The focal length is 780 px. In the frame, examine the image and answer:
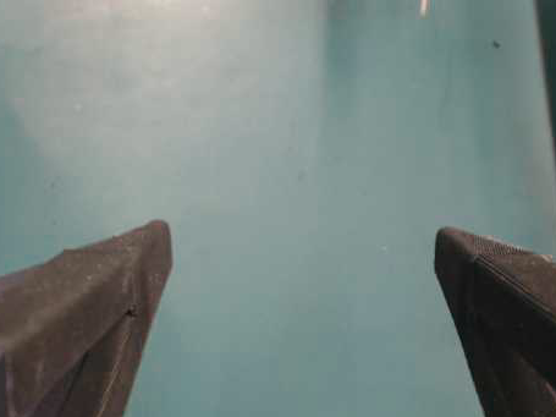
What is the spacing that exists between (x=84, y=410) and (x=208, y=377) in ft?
0.424

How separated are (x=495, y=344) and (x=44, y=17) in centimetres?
28.4

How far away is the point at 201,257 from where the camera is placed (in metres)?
0.283

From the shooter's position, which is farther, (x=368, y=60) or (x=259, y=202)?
(x=368, y=60)

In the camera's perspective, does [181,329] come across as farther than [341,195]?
No

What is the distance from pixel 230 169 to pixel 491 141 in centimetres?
10.7

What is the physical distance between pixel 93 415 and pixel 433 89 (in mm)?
241

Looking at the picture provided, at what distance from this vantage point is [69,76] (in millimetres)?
333

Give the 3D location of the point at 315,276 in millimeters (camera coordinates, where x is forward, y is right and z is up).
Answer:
(279, 14, -25)

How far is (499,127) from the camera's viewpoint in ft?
1.054

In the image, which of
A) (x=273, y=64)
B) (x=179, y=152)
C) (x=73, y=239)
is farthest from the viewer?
(x=273, y=64)

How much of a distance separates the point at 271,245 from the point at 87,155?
8.4 centimetres

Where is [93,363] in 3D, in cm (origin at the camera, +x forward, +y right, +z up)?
(13.4, -3.2, -2.7)

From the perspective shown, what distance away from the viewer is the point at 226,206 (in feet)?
0.971

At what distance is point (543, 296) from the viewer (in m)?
0.111

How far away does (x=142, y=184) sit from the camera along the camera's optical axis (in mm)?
301

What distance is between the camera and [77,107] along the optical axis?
0.323 metres

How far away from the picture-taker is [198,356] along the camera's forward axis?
26.0 centimetres

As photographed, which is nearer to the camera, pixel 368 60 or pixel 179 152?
pixel 179 152

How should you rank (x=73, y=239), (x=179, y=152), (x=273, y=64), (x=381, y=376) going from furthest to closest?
1. (x=273, y=64)
2. (x=179, y=152)
3. (x=73, y=239)
4. (x=381, y=376)

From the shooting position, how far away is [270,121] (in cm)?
32.1

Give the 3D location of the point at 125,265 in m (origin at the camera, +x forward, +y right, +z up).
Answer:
(0.141, -0.028, -0.010)
